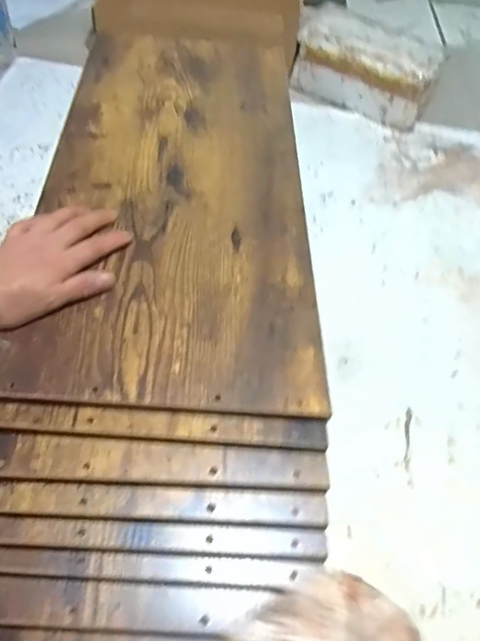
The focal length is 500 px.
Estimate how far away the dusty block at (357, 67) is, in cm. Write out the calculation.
Endpoints: (297, 40), (430, 93)
Actual span ≈ 24.4 cm
Span in the image = √((430 - 297)² + (93 - 40)²) = 143 px
Distance from the camera = focal length × actual span / span in the image = 500 × 24.4 / 143 = 85.3 cm
